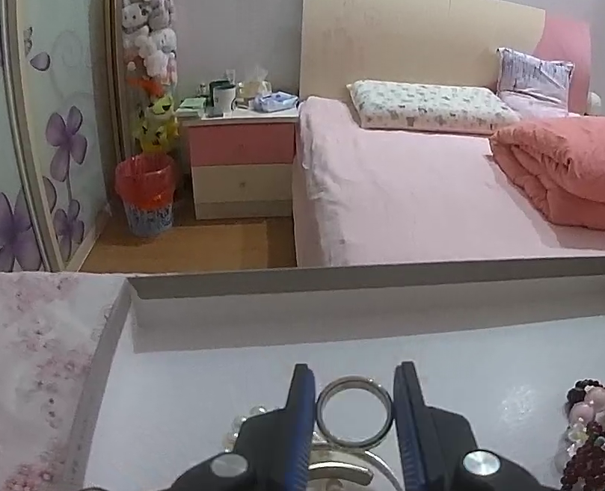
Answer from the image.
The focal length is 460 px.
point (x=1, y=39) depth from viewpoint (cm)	103.9
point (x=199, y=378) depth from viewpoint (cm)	22.3
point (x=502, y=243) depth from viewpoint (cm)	98.4
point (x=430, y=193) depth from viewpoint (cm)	118.9
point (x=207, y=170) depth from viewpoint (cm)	187.1
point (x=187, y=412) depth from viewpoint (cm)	20.4
